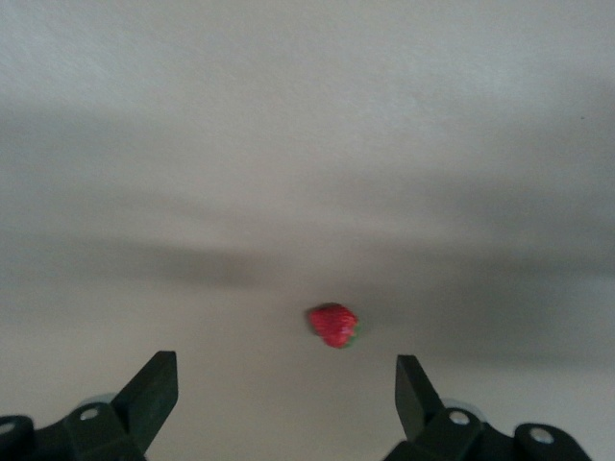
Distance, please: fingertips to the red strawberry at 333,322. The red strawberry at 333,322 is 4.7 inches away.
